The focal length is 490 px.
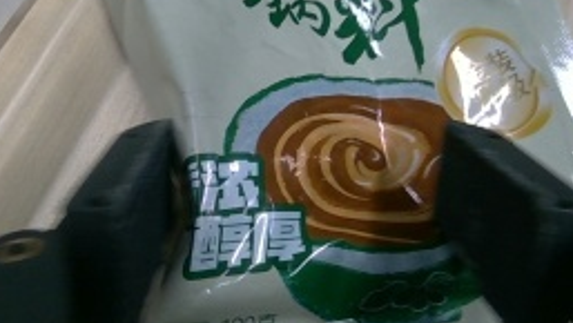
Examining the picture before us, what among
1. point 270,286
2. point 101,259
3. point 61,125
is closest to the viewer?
point 101,259

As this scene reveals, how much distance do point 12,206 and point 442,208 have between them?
0.295 ft

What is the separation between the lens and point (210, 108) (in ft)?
0.294

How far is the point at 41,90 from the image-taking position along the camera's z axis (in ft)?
0.371

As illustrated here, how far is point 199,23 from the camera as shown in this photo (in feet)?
0.318

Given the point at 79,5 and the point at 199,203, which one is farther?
the point at 79,5

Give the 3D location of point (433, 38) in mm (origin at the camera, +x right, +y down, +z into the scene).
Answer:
(37, -31, 122)

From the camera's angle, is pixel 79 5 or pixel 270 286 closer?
pixel 270 286

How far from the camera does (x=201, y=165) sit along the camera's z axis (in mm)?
85

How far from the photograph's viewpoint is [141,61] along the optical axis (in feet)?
0.360

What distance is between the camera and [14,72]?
11.4 cm

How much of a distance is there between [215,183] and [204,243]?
10mm

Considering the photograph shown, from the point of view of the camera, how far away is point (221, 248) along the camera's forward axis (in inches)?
3.28

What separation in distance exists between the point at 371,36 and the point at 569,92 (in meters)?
0.054

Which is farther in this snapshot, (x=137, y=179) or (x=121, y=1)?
(x=121, y=1)

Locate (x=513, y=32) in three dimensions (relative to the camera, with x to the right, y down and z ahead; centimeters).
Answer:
(6.1, -3.5, 13.0)

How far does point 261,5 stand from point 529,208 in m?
0.065

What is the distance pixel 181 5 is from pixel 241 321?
0.208 ft

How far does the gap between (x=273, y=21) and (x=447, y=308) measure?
0.225 feet

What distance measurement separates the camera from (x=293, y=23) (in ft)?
0.359

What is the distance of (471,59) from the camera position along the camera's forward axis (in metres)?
0.123

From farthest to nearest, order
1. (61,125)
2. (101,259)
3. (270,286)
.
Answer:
(61,125) > (270,286) > (101,259)

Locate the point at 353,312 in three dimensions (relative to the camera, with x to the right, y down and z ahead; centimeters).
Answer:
(1.3, 2.9, 9.5)
